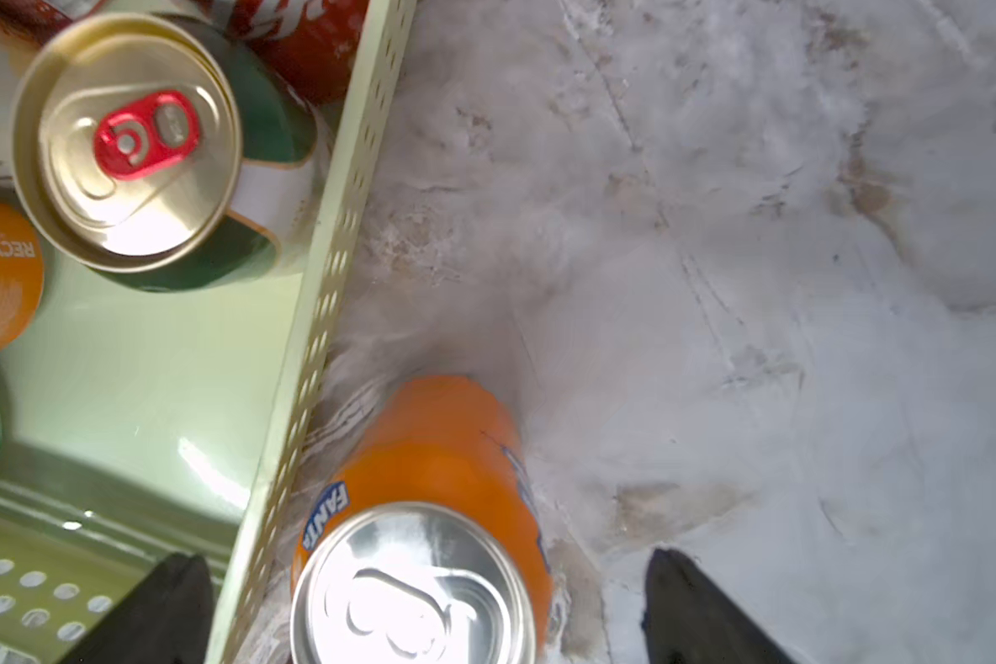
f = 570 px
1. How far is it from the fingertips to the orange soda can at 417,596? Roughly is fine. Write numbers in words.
thirty-six millimetres
